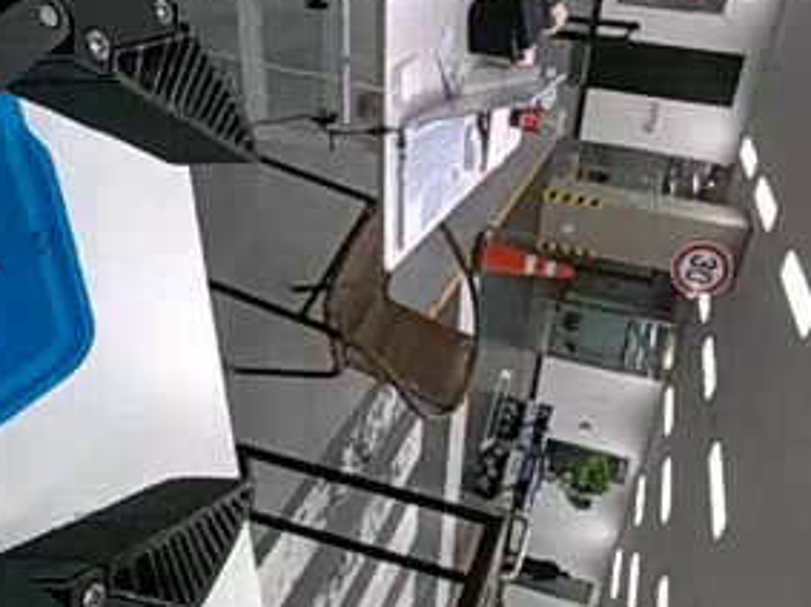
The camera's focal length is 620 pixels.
the blue bin seen at <27, 330> camera depth: 0.3 m
the round red-rimmed sign camera depth: 4.9 m
the round red-rimmed sign width, estimated: 0.5 m
